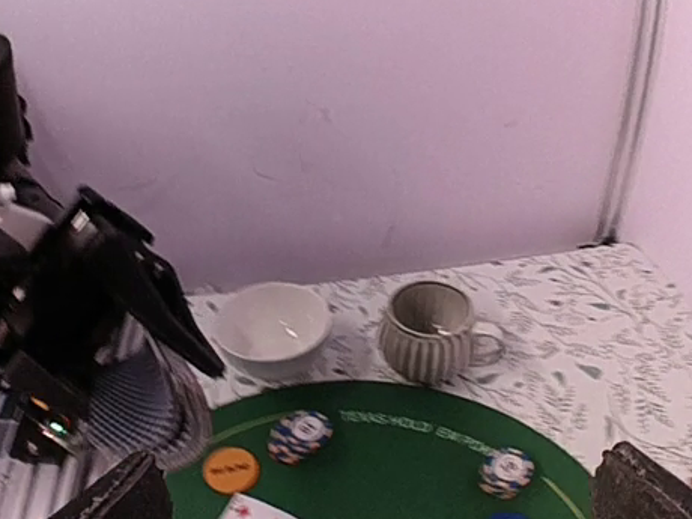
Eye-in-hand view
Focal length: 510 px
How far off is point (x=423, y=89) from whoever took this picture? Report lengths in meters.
0.597
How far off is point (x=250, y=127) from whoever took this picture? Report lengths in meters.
0.597
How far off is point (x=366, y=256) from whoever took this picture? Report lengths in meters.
0.723
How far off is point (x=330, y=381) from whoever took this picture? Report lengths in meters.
0.520
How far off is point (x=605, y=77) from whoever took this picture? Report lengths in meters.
0.610
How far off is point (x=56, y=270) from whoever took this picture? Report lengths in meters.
0.203
